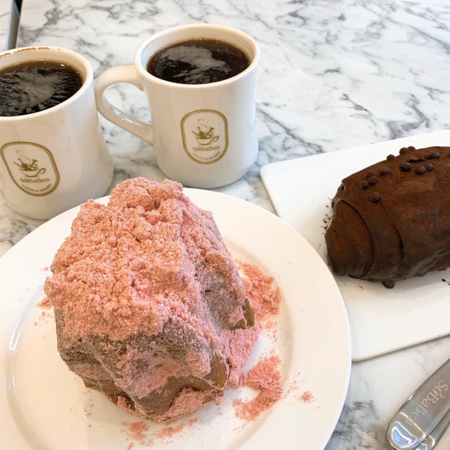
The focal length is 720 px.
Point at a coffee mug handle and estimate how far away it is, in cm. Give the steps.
Pixel: (115, 111)
Edge pixels: (108, 68), (150, 144)
Apparent size = √((150 − 108)² + (144 − 68)²) = 87 px
Physical size ≈ 6.1 cm
Depth = focal length × physical size ÷ apparent size = 720 × 6.1 ÷ 87 = 50.5 cm
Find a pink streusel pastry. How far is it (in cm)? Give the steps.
Pixel: (150, 301)
Edge pixels: (114, 189), (188, 412)
Apparent size = √((188 − 114)² + (412 − 189)²) = 235 px
Physical size ≈ 12.5 cm
Depth = focal length × physical size ÷ apparent size = 720 × 12.5 ÷ 235 = 38.3 cm
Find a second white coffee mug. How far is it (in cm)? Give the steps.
Pixel: (192, 111)
Edge pixels: (138, 46), (244, 174)
Apparent size = √((244 − 138)² + (174 − 46)²) = 166 px
Physical size ≈ 11.4 cm
Depth = focal length × physical size ÷ apparent size = 720 × 11.4 ÷ 166 = 49.4 cm
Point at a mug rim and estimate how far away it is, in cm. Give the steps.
Pixel: (174, 41)
Edge pixels: (135, 57), (260, 52)
Apparent size = √((260 − 135)² + (57 − 52)²) = 125 px
Physical size ≈ 8.5 cm
Depth = focal length × physical size ÷ apparent size = 720 × 8.5 ÷ 125 = 49.0 cm
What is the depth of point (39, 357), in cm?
43.4
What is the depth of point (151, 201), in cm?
40.0
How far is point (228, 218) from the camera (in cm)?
48.8
